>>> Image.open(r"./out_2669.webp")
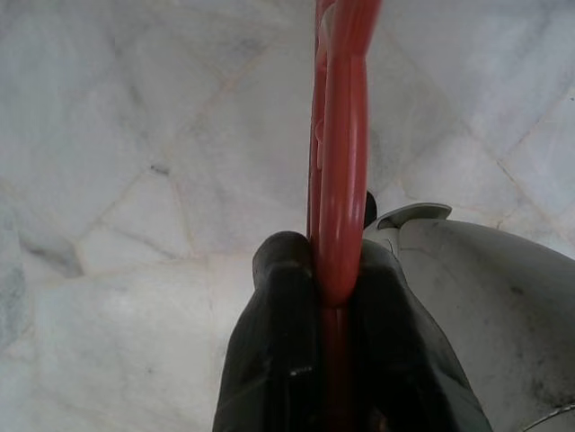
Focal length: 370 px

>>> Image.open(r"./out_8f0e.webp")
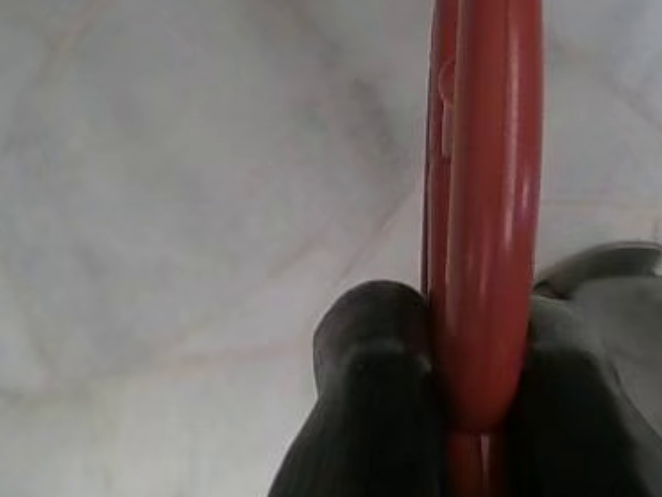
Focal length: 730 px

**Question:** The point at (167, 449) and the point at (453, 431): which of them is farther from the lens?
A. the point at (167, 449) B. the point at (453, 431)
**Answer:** A

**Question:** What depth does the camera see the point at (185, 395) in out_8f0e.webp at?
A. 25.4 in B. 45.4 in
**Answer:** A

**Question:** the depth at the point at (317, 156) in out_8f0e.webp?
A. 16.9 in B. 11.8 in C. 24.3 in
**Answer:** C

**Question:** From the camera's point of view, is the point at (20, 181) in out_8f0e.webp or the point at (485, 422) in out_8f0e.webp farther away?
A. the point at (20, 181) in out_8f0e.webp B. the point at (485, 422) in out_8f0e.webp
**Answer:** A

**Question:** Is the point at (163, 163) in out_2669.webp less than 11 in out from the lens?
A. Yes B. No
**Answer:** B

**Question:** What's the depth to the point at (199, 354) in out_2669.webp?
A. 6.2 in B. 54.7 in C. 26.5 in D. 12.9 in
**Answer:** C

